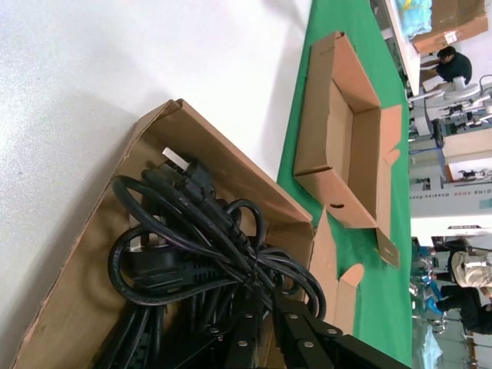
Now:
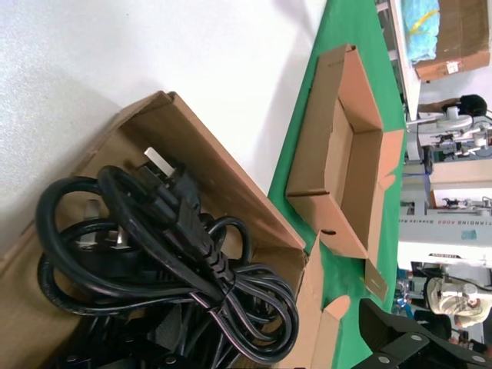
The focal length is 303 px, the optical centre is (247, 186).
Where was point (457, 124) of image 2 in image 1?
[466, 94]
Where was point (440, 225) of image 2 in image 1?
[457, 197]
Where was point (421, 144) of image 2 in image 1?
[430, 118]
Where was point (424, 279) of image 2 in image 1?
[448, 254]
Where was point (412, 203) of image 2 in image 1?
[427, 179]
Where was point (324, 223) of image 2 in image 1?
[331, 197]
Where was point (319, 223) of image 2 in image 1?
[326, 197]
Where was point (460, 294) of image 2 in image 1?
[484, 264]
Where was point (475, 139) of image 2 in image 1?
[486, 107]
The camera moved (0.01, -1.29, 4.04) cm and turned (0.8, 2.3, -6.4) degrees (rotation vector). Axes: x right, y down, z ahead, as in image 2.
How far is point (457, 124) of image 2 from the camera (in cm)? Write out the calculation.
Same point in image 1: (466, 94)
Lens distortion: small
Corrected for the turn = (466, 94) rotated by (-0.8, -2.3, 6.4) degrees = (456, 125)
Shift in x = 456 − 457 = -1 px, too small to triangulate
Estimated depth ≈ 331.8 cm
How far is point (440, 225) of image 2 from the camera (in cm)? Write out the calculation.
Same point in image 1: (457, 197)
Lens distortion: small
Corrected for the turn = (457, 197) rotated by (-0.8, -2.3, 6.4) degrees = (437, 223)
Shift in x = 437 − 440 = -3 px, too small to triangulate
Estimated depth ≈ 207.0 cm
